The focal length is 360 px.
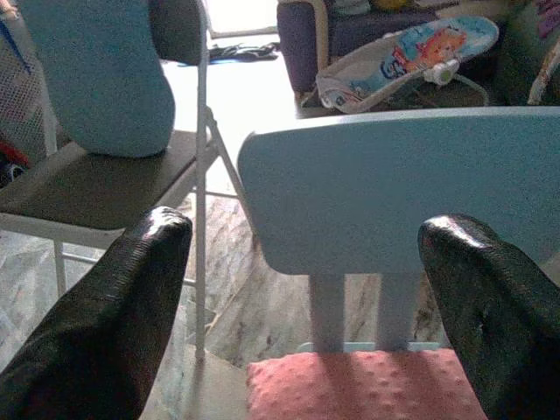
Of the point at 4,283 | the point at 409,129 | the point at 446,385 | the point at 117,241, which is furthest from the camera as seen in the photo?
the point at 4,283

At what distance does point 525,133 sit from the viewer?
327mm

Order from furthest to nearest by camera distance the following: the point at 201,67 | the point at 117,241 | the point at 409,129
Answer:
the point at 201,67
the point at 409,129
the point at 117,241

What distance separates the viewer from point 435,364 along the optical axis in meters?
0.439

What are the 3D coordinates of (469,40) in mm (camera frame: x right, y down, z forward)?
(669, -613, 1270)

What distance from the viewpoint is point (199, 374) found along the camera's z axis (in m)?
0.831

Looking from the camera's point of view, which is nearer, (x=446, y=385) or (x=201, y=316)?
(x=446, y=385)

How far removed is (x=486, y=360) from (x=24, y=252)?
55.87 inches

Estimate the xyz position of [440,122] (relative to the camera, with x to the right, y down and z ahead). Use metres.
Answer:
(0.144, -0.081, 0.325)

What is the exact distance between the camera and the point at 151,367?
7.5cm

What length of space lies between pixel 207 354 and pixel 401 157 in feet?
2.356

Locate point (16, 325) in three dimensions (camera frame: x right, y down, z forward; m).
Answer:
(-0.731, 0.312, 0.967)

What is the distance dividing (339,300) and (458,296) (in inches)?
15.80

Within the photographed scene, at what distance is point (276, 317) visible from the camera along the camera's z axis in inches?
35.88

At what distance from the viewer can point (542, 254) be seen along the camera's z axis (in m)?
0.403

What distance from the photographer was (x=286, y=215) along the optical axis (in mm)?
386

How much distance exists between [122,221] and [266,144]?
0.395 meters

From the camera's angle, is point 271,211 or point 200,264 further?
point 200,264

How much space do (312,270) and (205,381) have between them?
54.7 cm

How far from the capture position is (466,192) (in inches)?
14.22

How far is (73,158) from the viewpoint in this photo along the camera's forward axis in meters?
0.805

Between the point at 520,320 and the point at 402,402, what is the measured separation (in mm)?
404
